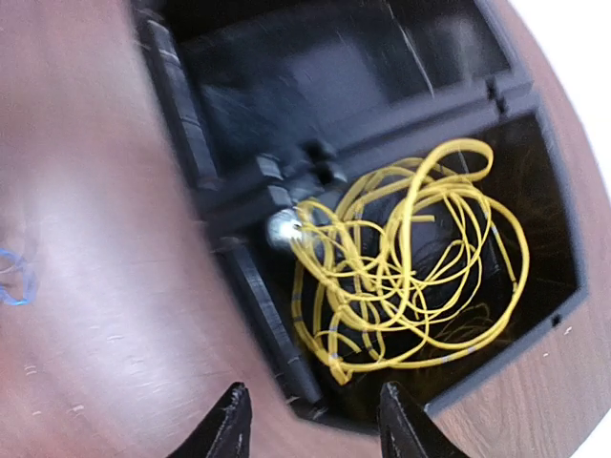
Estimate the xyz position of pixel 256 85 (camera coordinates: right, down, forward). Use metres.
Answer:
(-0.033, -0.086, 0.184)

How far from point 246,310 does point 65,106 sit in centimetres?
18.3

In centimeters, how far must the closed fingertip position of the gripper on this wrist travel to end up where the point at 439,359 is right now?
8.2

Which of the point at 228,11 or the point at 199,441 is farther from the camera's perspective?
the point at 228,11

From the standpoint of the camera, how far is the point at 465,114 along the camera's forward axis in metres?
0.121

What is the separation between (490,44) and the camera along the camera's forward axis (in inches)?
5.20

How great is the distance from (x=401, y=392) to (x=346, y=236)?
4.07 inches

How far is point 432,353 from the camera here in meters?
0.149

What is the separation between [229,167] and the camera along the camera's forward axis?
18.3 cm

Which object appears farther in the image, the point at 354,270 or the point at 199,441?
the point at 354,270

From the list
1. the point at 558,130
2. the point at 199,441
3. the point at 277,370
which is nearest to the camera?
the point at 199,441

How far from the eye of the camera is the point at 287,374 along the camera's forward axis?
0.152 meters

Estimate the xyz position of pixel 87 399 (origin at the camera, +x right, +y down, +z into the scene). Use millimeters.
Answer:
(-160, 124, 171)

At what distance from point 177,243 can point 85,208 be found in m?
0.068

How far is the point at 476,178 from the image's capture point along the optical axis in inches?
7.22

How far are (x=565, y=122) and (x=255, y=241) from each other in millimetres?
294

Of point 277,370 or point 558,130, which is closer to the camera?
point 277,370

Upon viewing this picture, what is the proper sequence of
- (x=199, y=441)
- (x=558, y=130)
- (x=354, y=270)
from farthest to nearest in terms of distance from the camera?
(x=558, y=130) → (x=354, y=270) → (x=199, y=441)

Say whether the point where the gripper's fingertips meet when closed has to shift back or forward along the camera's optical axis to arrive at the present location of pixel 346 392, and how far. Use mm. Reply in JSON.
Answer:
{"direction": "forward", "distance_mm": 57}

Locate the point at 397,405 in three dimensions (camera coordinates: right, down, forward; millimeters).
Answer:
(24, 49, 77)

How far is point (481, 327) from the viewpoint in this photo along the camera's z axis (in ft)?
0.507

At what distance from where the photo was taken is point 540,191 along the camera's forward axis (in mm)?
143

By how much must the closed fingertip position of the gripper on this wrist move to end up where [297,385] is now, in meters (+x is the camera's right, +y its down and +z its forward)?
(-0.008, 0.026, 0.059)

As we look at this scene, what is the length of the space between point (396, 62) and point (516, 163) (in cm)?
10.5

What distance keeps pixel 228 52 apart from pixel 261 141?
64 mm

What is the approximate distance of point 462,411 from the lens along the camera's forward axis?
21.5 cm

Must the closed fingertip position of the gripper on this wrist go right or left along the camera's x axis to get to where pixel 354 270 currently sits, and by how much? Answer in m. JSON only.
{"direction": "right", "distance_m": 0.023}
